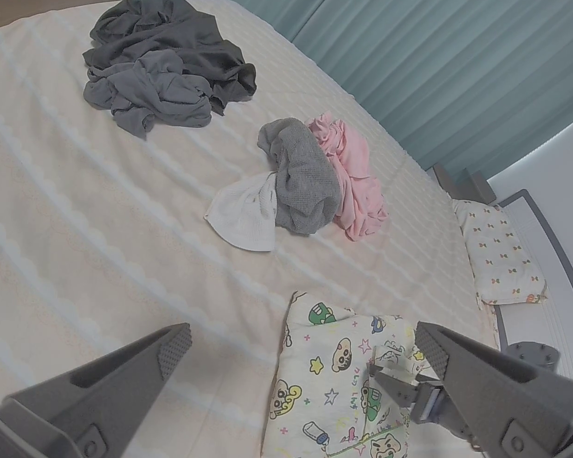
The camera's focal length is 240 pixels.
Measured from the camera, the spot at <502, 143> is 123.4cm away.
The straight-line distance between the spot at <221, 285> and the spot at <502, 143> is 196.0cm.
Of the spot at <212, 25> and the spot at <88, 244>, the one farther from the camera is the spot at <212, 25>.
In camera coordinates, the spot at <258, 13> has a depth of 107.7cm.
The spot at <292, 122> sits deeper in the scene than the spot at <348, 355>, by 6.1cm.
